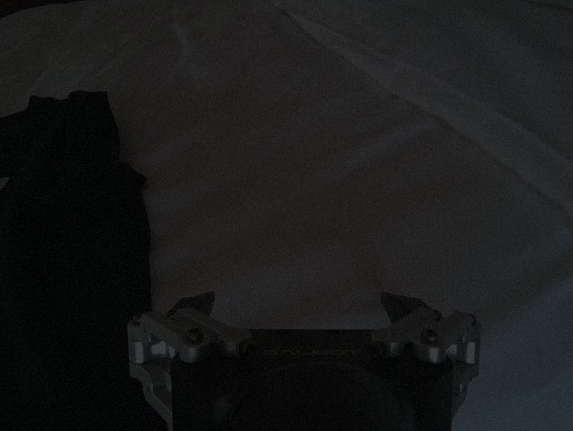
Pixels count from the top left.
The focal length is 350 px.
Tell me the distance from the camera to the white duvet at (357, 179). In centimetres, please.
30.0
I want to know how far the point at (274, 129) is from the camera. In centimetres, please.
38.4
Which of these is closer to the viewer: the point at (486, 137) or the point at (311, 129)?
point at (486, 137)
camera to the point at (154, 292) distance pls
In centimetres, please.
25.0
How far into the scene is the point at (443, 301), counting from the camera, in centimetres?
21.3
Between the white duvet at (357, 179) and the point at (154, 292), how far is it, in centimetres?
18.5
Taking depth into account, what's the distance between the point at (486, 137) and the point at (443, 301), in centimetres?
15.8
